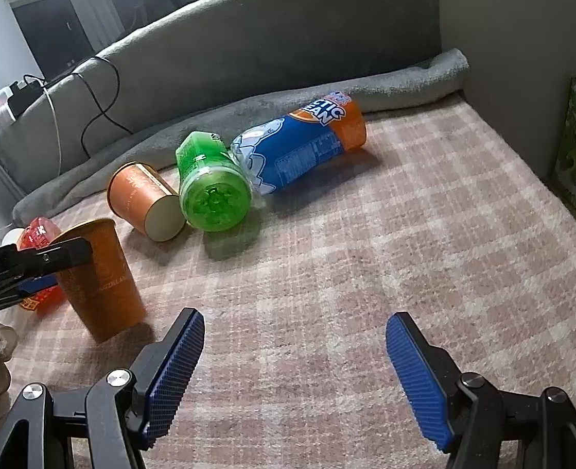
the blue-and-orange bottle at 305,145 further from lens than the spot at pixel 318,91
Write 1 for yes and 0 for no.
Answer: 0
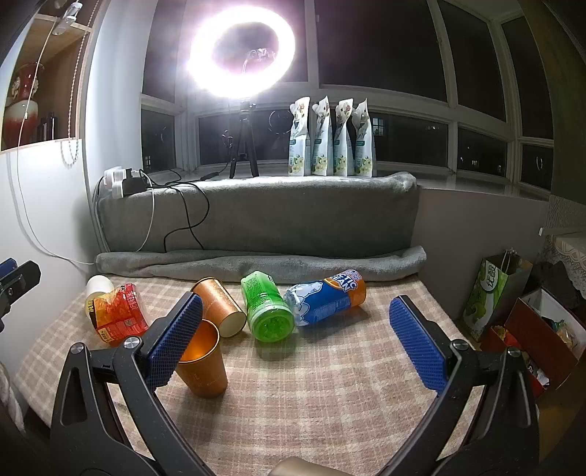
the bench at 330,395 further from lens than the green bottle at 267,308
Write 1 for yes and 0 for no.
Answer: 0
